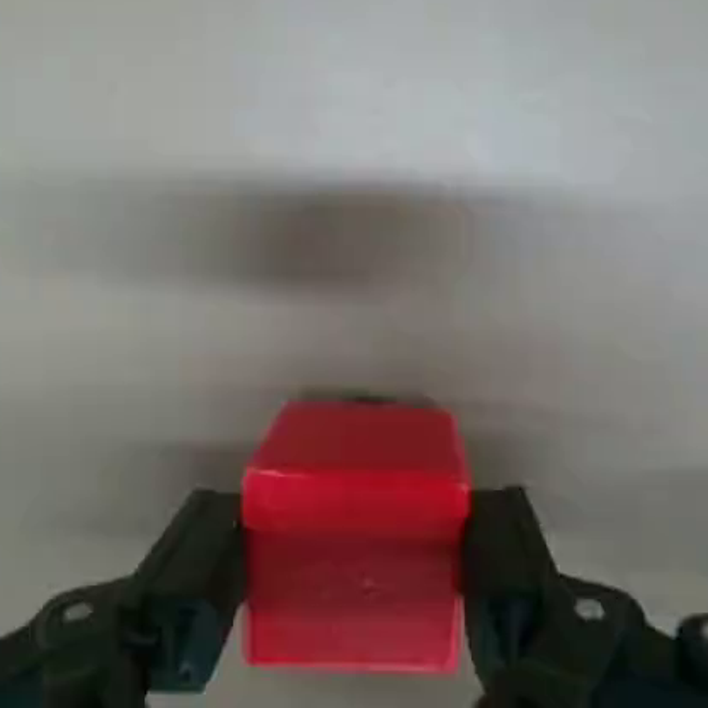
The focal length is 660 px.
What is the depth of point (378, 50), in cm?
18.3
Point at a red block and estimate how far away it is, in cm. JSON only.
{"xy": [356, 487], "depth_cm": 12.5}
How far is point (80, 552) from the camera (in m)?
0.210
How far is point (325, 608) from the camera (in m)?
0.129
